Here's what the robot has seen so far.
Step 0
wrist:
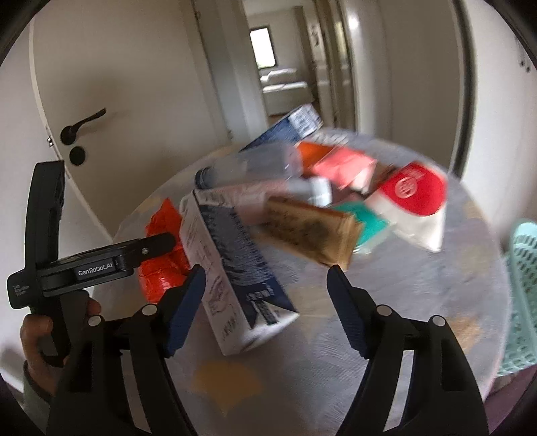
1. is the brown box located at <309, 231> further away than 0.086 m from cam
Yes
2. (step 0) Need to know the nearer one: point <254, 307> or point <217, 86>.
Point <254, 307>
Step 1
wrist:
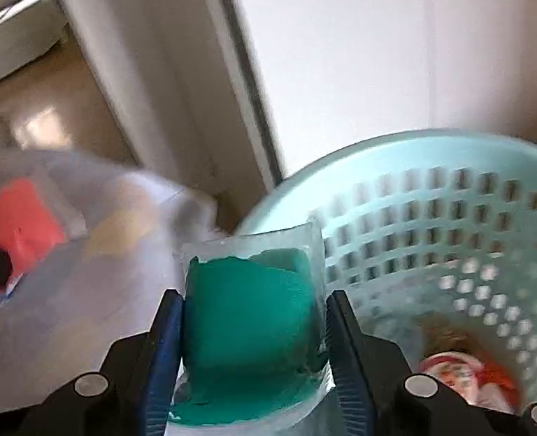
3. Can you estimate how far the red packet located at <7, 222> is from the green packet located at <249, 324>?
0.116 m
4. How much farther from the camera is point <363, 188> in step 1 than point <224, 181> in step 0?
0.055 m
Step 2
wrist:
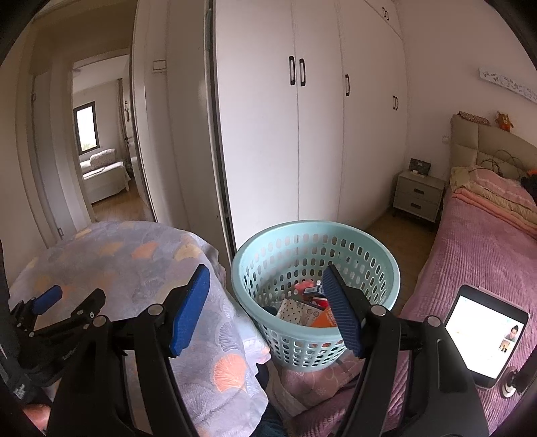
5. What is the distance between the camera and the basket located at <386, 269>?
0.305 m
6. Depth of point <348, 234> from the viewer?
0.402 m
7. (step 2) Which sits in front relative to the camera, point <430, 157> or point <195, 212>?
Point <195, 212>
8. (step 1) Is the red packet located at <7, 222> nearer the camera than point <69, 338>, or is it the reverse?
The red packet located at <7, 222>
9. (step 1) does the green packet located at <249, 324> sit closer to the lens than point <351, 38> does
Yes
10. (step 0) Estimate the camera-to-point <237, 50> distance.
1.654 m
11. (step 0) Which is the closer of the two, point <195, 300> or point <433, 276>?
Point <195, 300>
